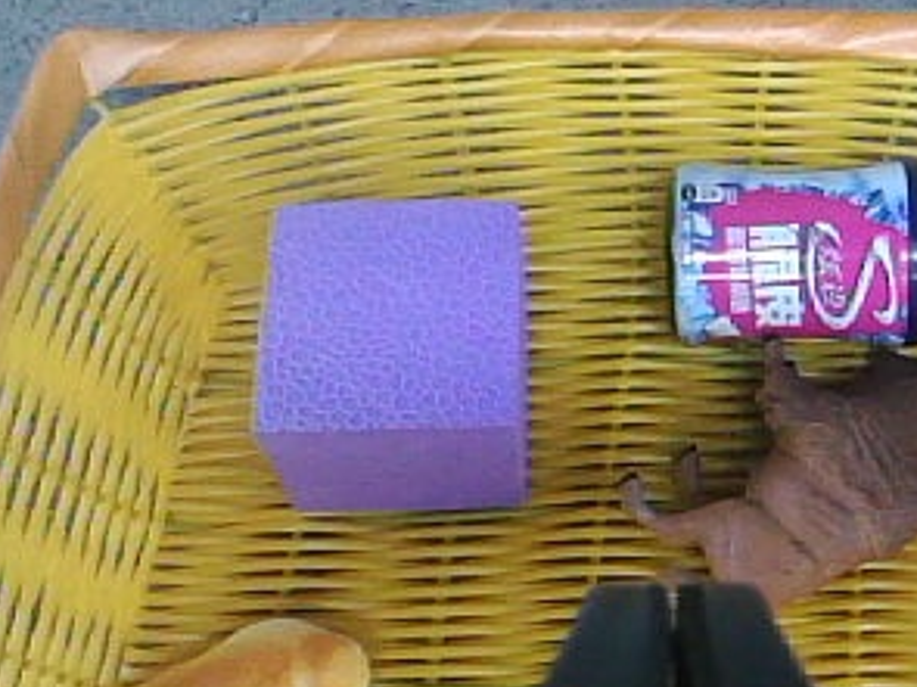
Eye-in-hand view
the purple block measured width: 6 cm.
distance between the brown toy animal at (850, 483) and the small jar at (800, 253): 6 cm.
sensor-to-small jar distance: 39 cm.
